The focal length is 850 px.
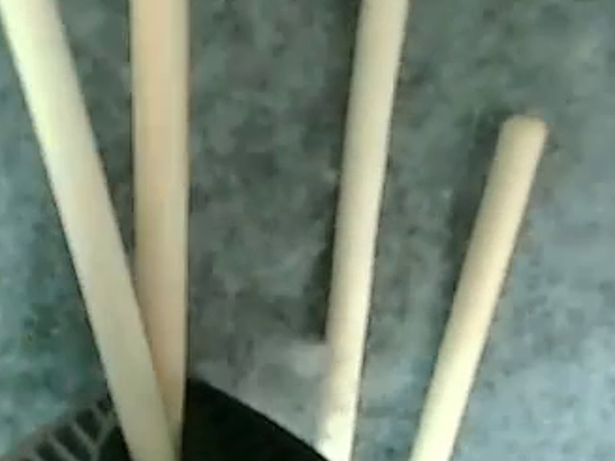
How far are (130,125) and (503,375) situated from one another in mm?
76

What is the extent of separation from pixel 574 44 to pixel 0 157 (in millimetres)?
90

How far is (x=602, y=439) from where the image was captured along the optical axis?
0.16 m

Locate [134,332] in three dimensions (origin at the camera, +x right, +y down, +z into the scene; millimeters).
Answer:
(-23, 14, 113)

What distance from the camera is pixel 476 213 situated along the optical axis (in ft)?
0.46

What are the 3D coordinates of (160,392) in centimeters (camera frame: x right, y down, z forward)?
(-2.0, 2.3, 11.6)

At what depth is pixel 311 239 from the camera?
0.14 metres

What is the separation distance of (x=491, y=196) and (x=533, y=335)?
0.089 feet

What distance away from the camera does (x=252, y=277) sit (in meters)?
0.14

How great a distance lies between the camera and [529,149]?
13.6 cm

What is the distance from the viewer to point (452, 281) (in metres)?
0.14

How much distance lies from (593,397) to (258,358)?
0.06 meters

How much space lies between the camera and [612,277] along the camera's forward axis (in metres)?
0.15

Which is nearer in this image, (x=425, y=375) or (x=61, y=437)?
(x=61, y=437)

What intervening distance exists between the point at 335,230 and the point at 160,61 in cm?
4.2

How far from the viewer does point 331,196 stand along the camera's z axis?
0.14 meters

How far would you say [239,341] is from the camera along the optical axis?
142 mm

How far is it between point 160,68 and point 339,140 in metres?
0.03

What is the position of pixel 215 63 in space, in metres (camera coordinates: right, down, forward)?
(-0.014, -0.025, 0.128)
